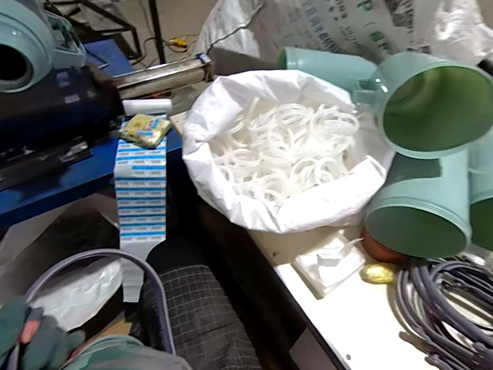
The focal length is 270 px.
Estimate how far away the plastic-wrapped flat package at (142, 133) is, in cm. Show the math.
Edge pixels: (122, 124), (161, 140)
Real size ≈ 10.4 cm
Size in pixels = √((161 − 122)² + (140 − 124)²) = 42 px
Distance = focal length × real size / size in pixels = 270 × 10.4 / 42 = 66.9 cm
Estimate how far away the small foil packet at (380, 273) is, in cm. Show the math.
Edge pixels: (359, 273), (395, 274)
Real size ≈ 7.5 cm
Size in pixels = √((395 − 359)² + (274 − 273)²) = 36 px
Distance = focal length × real size / size in pixels = 270 × 7.5 / 36 = 56.2 cm
